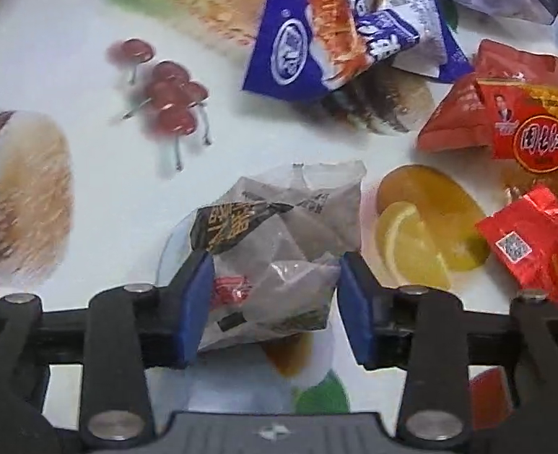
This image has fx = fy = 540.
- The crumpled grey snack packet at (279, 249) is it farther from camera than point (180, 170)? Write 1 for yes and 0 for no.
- 0
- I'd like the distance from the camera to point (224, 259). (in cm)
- 14.5 centimeters
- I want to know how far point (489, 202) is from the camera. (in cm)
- 28.0 centimeters
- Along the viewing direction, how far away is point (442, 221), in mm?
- 264 millimeters
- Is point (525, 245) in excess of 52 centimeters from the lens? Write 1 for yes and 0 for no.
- 0
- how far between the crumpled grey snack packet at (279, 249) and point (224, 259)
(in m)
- 0.015 meters
